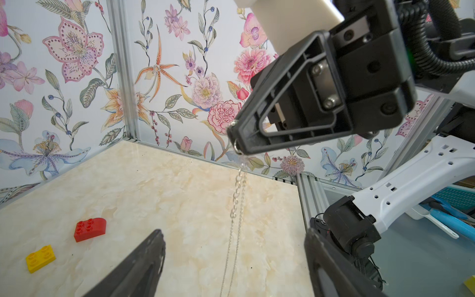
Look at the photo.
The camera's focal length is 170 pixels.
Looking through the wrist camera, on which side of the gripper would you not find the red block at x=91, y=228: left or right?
right
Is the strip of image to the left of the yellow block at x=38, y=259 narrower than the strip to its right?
yes
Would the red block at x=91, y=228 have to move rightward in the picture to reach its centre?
yes
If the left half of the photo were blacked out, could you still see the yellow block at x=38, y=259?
no
